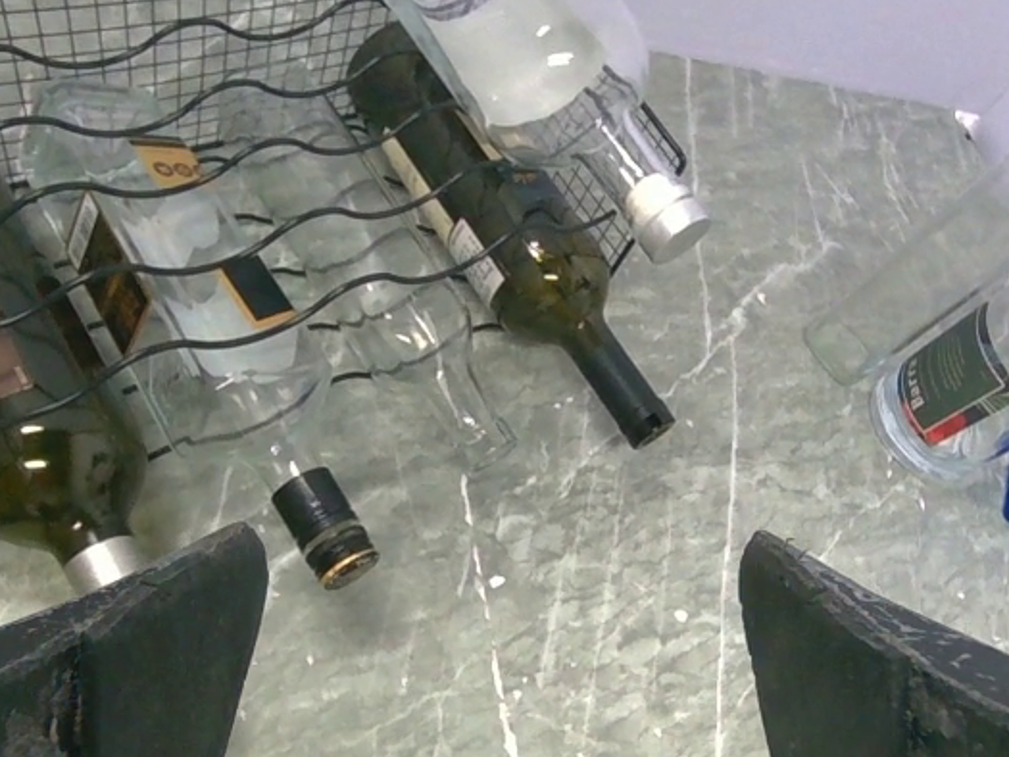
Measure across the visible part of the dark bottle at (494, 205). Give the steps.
True size ≈ 29.8 cm
Endpoints: (374, 34), (657, 436)
Size in the image = √((657 - 374)² + (436 - 34)²) = 492 px
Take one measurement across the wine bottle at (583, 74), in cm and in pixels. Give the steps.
True size ≈ 8.8 cm
Endpoints: (493, 142), (639, 33)
Size in the image = √((639 - 493)² + (142 - 33)²) = 182 px
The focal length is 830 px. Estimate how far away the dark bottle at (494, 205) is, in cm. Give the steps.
Distance = focal length × true size / size in the image = 830 × 29.8 / 492 = 50.3 cm
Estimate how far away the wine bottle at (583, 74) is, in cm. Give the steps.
Distance = focal length × true size / size in the image = 830 × 8.8 / 182 = 40.1 cm
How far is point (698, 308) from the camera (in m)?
0.595
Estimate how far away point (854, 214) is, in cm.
71.5
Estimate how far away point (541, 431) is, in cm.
50.3
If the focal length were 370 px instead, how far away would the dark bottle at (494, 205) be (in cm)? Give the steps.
Distance = focal length × true size / size in the image = 370 × 29.8 / 492 = 22.4 cm
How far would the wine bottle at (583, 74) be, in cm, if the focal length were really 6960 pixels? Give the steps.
Distance = focal length × true size / size in the image = 6960 × 8.8 / 182 = 336.5 cm
